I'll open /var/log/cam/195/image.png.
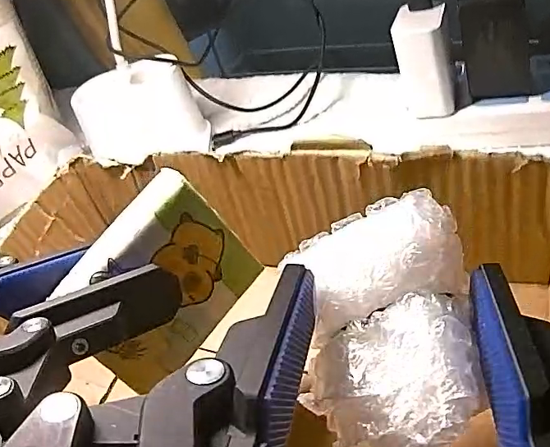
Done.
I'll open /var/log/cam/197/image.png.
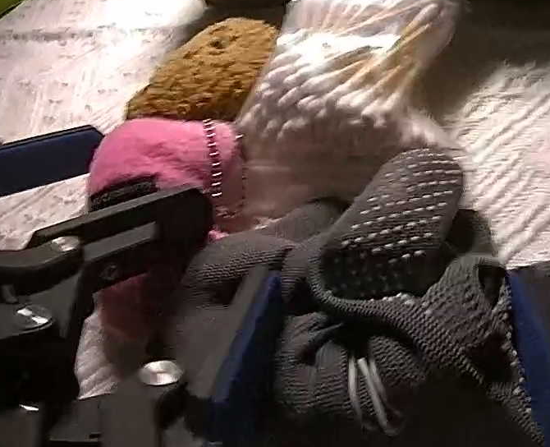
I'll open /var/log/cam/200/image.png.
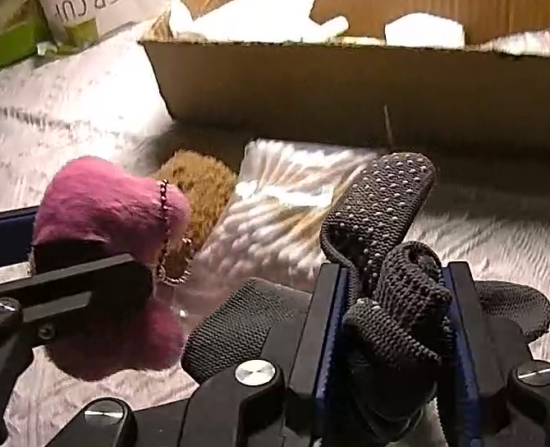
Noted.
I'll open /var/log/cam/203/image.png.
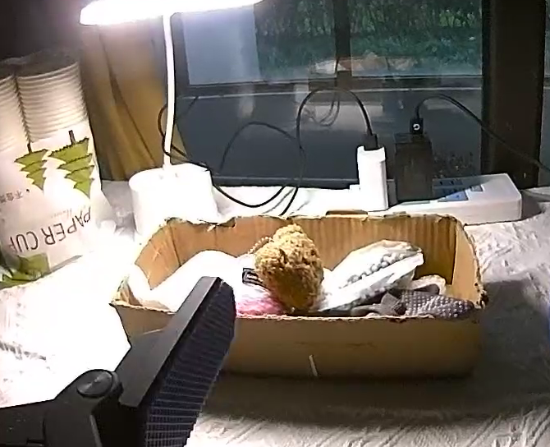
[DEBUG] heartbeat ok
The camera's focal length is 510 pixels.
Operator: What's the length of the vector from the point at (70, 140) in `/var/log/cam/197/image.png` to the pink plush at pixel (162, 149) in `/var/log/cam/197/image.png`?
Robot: 5.2 cm
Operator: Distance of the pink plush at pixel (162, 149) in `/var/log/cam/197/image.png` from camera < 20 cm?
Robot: Yes
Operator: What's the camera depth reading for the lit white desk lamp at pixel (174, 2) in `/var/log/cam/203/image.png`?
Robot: 35.8 cm
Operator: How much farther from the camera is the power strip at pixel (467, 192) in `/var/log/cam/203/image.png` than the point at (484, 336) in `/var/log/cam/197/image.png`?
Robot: 43.6 cm
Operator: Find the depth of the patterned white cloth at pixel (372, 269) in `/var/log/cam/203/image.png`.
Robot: 35.9 cm
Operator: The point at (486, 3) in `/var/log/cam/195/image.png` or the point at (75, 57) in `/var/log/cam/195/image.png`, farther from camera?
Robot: The point at (75, 57) in `/var/log/cam/195/image.png`
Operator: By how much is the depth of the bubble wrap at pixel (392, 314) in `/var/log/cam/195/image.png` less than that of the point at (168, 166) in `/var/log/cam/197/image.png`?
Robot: 4.5 cm
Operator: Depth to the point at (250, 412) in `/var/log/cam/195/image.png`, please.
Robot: 7.6 cm
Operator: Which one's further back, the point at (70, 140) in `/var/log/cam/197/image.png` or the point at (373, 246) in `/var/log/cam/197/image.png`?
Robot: The point at (70, 140) in `/var/log/cam/197/image.png`
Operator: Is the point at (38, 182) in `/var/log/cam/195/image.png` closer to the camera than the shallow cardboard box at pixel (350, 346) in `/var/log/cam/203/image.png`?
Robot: No
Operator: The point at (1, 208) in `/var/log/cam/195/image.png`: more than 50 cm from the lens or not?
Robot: No
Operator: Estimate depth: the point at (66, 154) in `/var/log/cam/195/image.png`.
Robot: 41.5 cm
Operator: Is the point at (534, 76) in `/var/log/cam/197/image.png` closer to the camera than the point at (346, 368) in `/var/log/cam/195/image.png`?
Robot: No
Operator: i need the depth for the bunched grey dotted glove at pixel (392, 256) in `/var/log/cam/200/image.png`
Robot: 11.8 cm
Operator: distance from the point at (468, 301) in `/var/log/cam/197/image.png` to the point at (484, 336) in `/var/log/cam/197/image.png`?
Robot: 0.8 cm
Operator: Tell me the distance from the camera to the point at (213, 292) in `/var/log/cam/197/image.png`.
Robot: 12.7 cm
